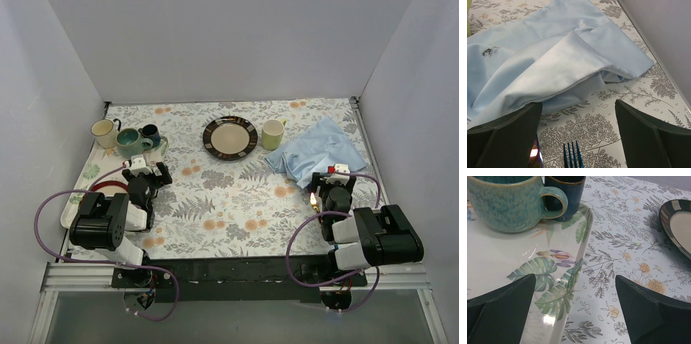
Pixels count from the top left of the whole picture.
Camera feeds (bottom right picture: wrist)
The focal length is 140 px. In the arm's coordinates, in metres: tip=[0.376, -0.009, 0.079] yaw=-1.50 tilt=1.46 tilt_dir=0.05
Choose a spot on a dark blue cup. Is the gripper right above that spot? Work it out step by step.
Dark blue cup: at (574, 198)
Going straight down, the gripper lands at: (568, 294)
Gap right in the picture ≈ -0.003 m
Gap up in the picture ≈ 0.142 m
Picture right, in the arm's axes = (cos(yaw), sin(yaw)) = (cos(-1.50), sin(-1.50)) = (0.071, -0.997)
Picture up, in the arm's axes = (-sin(yaw), cos(yaw)) = (0.997, 0.071)
Move = gap right × picture right + gap up × picture up = -0.003 × (0.071, -0.997) + 0.142 × (0.997, 0.071) = (0.141, 0.013) m
Target = tip + move = (0.376, -0.009) + (0.141, 0.013) = (0.517, 0.004) m
Length of the move = √(0.141² + 0.013²) = 0.142 m
Lined up (within 0.02 m)? 0.142 ≥ 0.02, so no
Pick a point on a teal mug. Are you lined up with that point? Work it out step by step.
Teal mug: at (509, 200)
Going straight down, the gripper lands at: (568, 294)
Gap right in the picture ≈ -0.089 m
Gap up in the picture ≈ 0.089 m
Picture right, in the arm's axes = (cos(yaw), sin(yaw)) = (cos(-1.50), sin(-1.50)) = (0.071, -0.997)
Picture up, in the arm's axes = (-sin(yaw), cos(yaw)) = (0.997, 0.071)
Move = gap right × picture right + gap up × picture up = -0.089 × (0.071, -0.997) + 0.089 × (0.997, 0.071) = (0.082, 0.095) m
Target = tip + move = (0.376, -0.009) + (0.082, 0.095) = (0.458, 0.086) m
Length of the move = √(0.082² + 0.095²) = 0.125 m
Lined up (within 0.02 m)? 0.125 ≥ 0.02, so no
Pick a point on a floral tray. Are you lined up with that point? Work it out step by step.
Floral tray: at (509, 260)
Going straight down, the gripper lands at: (568, 294)
Gap right in the picture ≈ -0.091 m
Gap up in the picture ≈ 0.045 m
Picture right, in the arm's axes = (cos(yaw), sin(yaw)) = (cos(-1.50), sin(-1.50)) = (0.071, -0.997)
Picture up, in the arm's axes = (-sin(yaw), cos(yaw)) = (0.997, 0.071)
Move = gap right × picture right + gap up × picture up = -0.091 × (0.071, -0.997) + 0.045 × (0.997, 0.071) = (0.038, 0.094) m
Target = tip + move = (0.376, -0.009) + (0.038, 0.094) = (0.414, 0.085) m
Length of the move = √(0.038² + 0.094²) = 0.101 m
Lined up (within 0.02 m)? 0.101 ≥ 0.02, so no
